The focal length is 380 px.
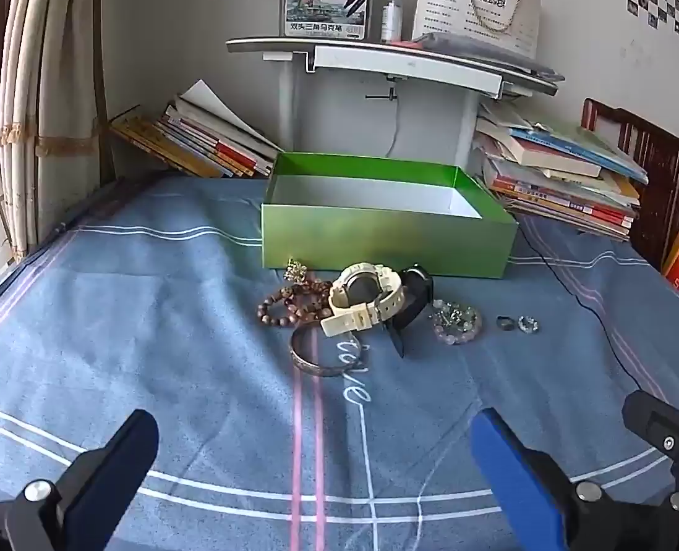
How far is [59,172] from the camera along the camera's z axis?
1.315 feet

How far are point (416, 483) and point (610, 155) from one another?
0.607 m

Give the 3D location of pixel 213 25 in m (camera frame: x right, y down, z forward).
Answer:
(-0.234, -0.496, 0.596)

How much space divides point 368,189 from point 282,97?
25.4 centimetres

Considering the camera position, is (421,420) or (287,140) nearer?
(421,420)

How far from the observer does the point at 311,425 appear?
238mm

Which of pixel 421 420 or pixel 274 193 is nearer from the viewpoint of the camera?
pixel 421 420

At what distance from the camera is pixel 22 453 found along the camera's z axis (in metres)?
0.173

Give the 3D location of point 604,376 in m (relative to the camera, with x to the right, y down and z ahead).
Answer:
(0.260, 0.091, 0.295)

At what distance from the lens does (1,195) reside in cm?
36.4

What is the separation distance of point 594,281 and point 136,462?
0.538 meters

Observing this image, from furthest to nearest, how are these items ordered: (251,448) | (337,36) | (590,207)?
(590,207)
(337,36)
(251,448)

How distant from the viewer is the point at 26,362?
242mm

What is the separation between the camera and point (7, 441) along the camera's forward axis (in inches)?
6.91

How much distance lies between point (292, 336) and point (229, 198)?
32.4 cm

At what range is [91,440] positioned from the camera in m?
0.200

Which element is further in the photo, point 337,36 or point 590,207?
point 590,207

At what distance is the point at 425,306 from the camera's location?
351mm

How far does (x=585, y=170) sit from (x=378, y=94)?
0.416 metres

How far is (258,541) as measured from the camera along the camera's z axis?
0.167 m

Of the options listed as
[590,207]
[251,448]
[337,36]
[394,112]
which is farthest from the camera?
[394,112]

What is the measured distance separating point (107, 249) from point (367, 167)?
37.4 cm

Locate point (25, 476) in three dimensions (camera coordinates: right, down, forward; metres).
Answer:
(-0.207, 0.130, 0.160)
